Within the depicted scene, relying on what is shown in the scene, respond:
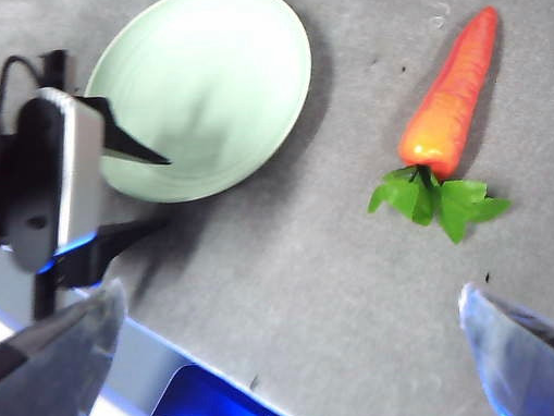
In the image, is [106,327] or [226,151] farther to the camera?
[226,151]

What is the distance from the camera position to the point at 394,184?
0.960ft

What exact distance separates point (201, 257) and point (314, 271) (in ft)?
0.287

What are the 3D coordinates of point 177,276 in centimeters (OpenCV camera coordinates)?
(-7.3, 5.1, 36.8)

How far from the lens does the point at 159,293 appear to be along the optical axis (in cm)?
36.8

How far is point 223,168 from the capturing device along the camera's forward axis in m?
0.387

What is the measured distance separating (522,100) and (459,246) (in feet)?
0.367

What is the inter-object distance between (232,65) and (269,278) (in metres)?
0.188

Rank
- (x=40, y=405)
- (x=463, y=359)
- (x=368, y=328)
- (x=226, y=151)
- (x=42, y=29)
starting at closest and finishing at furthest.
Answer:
(x=40, y=405), (x=463, y=359), (x=368, y=328), (x=226, y=151), (x=42, y=29)

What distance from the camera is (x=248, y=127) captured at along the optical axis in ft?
1.288

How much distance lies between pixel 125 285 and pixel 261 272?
0.110m

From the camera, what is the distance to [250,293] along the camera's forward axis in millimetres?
346

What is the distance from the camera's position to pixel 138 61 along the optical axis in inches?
17.84

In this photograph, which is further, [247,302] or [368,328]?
[247,302]

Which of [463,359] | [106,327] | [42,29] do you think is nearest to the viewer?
[106,327]

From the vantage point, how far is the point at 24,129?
0.815ft

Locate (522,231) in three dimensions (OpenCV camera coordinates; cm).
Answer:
(15.3, 1.5, 30.2)

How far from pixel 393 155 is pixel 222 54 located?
179 millimetres

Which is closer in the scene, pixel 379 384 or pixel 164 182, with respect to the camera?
pixel 379 384

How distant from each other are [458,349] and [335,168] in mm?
147

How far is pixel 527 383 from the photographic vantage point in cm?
10.2

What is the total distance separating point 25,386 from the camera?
91mm

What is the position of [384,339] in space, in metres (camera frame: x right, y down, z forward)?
(0.068, 0.083, 0.307)
